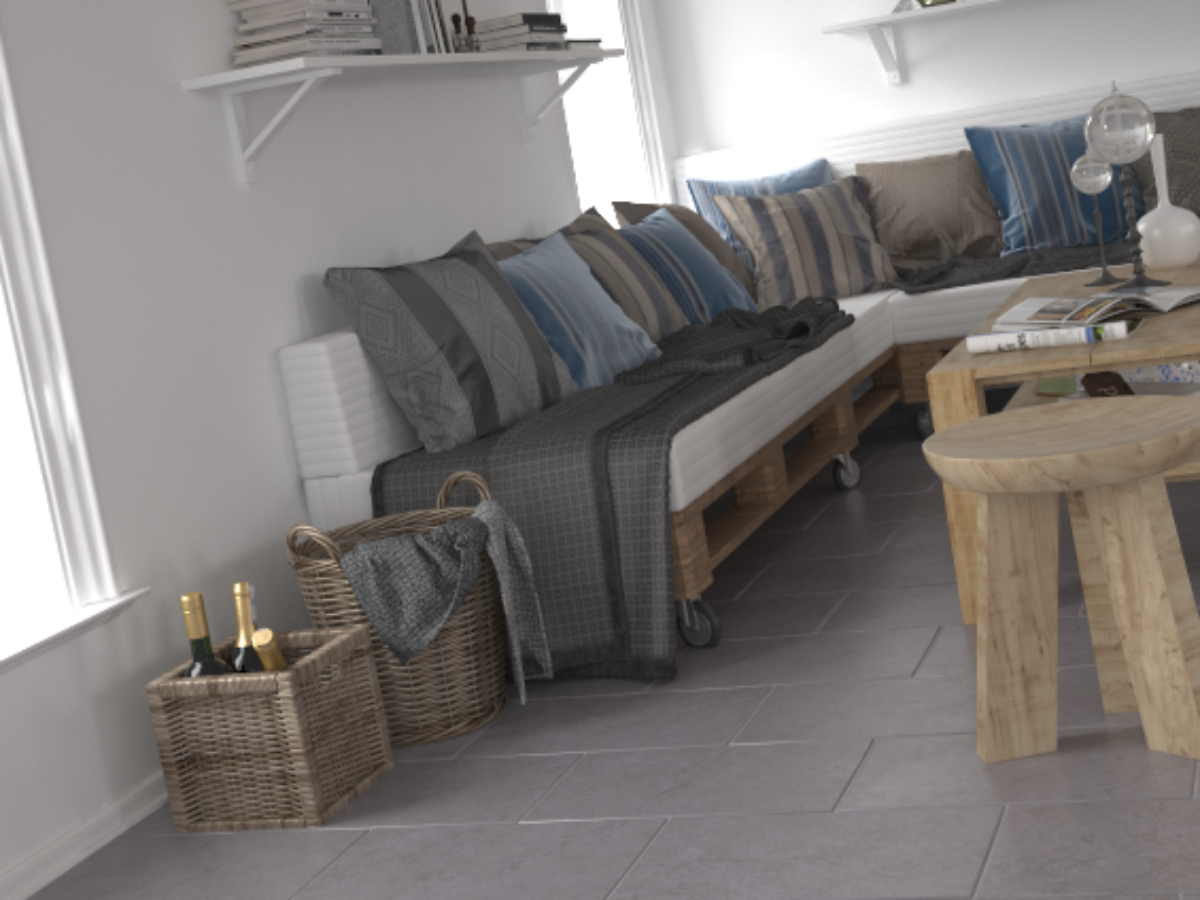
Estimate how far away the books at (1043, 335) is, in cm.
365.1
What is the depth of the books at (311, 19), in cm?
390.5
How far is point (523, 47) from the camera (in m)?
4.842
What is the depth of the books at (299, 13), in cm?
391.2
